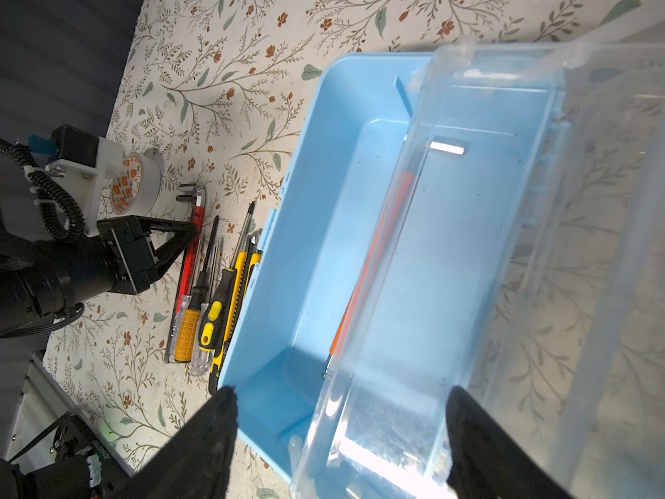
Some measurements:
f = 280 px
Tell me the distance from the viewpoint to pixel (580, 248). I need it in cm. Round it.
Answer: Roughly 18 cm
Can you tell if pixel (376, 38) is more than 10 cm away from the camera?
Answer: Yes
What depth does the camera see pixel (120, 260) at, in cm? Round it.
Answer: Roughly 27 cm
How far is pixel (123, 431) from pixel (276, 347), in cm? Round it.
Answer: Roughly 30 cm
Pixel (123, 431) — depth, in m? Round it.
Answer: Roughly 0.39 m
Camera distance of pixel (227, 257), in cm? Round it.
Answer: Roughly 34 cm
